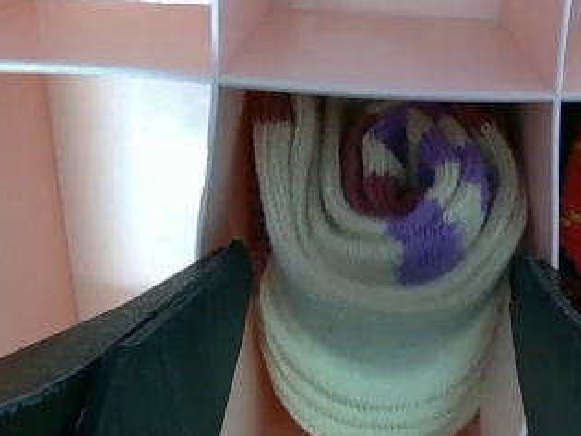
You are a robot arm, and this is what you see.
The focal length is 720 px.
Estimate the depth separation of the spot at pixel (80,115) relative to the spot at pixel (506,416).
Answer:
about 51 millimetres
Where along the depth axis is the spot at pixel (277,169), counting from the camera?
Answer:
about 145 millimetres
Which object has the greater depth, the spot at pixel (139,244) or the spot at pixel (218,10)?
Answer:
the spot at pixel (139,244)
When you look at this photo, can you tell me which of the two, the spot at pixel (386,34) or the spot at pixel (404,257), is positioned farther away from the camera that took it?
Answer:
the spot at pixel (386,34)
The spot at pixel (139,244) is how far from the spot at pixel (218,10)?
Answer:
about 112 millimetres
